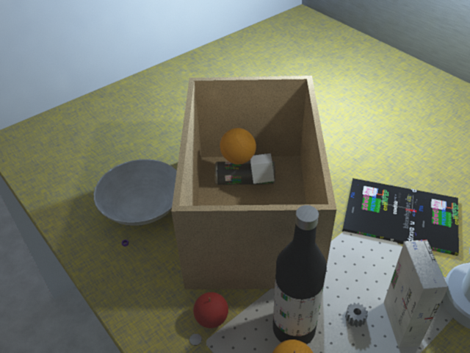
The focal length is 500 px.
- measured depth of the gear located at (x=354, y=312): 887 mm
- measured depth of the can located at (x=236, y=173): 1093 mm
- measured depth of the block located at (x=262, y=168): 1037 mm
